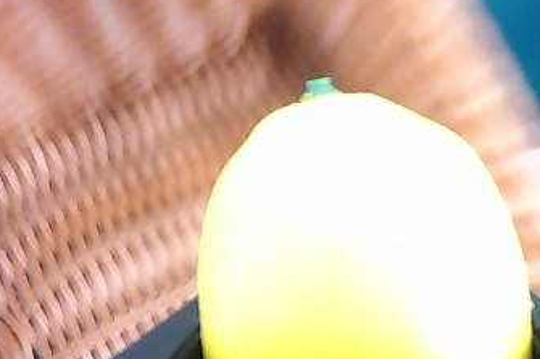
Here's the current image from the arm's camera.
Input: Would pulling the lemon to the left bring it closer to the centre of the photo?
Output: yes
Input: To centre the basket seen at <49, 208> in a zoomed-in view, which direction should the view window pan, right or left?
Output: left
